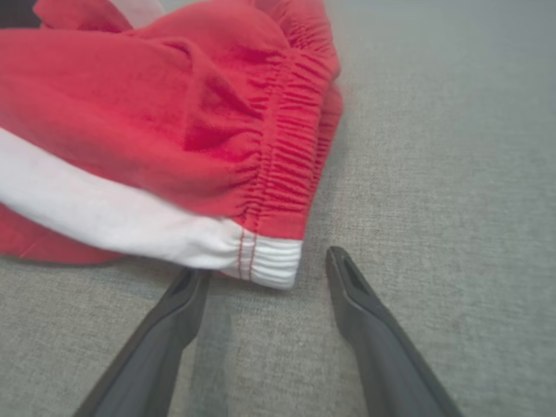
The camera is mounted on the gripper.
[request] Is point x=524, y=229 more in the foreground than point x=428, y=159? Reply YES or NO.
[reply] YES
[request] Measure how far point x=400, y=352 and the garment at x=126, y=133 are from each other.
[reply] about 0.094 meters
[request] Camera distance of point x=400, y=352?
[reply] about 0.067 meters
[request] Could you estimate how far point x=108, y=69 is from the camera?
[reply] about 0.085 meters
[request] Please report the distance between the lens and the garment at x=126, y=133.
[reply] about 0.082 meters
[request] Give the depth of point x=269, y=271 relative to the camera.
[reply] about 0.084 meters
